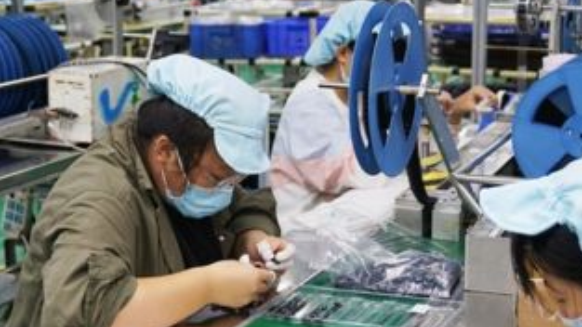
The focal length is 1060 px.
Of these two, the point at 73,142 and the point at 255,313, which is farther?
the point at 73,142

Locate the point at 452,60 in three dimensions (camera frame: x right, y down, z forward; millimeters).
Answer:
(1014, -647, 6575)

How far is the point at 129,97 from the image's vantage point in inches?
148

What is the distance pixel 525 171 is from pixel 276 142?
153 cm

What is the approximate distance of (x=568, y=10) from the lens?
3.75 metres

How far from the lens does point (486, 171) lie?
95.4 inches

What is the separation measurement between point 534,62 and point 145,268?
3630 millimetres

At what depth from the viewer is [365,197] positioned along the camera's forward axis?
3139 millimetres

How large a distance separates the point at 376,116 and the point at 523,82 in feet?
9.16

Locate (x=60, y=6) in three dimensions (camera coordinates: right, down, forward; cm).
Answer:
(-159, -109, 739)

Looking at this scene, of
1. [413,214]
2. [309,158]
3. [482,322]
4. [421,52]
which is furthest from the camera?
[309,158]

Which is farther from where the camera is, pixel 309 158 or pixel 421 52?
pixel 309 158

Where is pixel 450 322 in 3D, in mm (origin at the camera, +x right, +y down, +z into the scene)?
(318, 316, 2097)

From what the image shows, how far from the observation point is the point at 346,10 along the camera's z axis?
3.55 meters

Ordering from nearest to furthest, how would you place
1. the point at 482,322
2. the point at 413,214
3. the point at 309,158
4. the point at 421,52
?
the point at 482,322, the point at 421,52, the point at 413,214, the point at 309,158

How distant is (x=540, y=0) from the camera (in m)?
4.19

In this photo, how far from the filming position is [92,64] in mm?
3741

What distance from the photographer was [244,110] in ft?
6.96

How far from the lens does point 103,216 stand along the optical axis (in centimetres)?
203

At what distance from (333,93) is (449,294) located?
1.39 meters

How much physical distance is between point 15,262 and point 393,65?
9.90ft

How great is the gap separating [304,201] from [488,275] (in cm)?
155

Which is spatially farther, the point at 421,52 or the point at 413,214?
the point at 413,214
